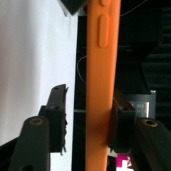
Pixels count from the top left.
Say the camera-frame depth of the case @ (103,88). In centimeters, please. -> I'd estimate 7.9 centimeters.
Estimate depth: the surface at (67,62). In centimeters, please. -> The depth is 37.2 centimeters.
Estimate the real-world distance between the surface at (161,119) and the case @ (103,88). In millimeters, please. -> Around 2056 millimeters.
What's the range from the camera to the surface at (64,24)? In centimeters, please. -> The depth is 34.2 centimeters.
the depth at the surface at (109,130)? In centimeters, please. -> 8.6 centimeters.
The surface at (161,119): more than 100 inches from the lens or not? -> No.
